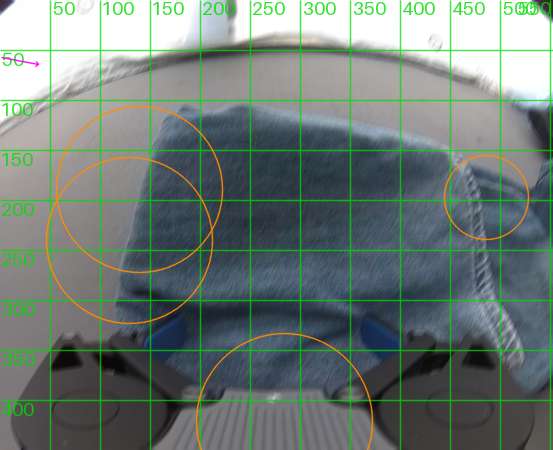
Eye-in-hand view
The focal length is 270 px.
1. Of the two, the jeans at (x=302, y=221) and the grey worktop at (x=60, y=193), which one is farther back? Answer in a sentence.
The grey worktop is farther.
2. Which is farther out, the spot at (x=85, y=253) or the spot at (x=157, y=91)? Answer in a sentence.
I think the spot at (x=157, y=91).
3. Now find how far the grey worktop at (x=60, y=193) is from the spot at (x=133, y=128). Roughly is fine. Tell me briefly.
4 inches
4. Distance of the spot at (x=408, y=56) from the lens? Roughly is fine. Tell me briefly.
14 inches, roughly.
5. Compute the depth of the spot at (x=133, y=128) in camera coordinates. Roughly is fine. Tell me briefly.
Depth: 10 inches.
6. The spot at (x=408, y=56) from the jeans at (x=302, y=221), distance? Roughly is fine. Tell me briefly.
~17 inches
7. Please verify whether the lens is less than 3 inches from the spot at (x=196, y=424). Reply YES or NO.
YES
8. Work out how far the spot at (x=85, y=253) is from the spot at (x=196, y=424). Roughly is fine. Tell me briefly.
Somewhere around 8 inches.
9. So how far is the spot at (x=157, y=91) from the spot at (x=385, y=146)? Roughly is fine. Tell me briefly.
Close to 12 inches.
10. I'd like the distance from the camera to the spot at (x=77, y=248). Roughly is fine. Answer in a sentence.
I'd estimate 8 inches.
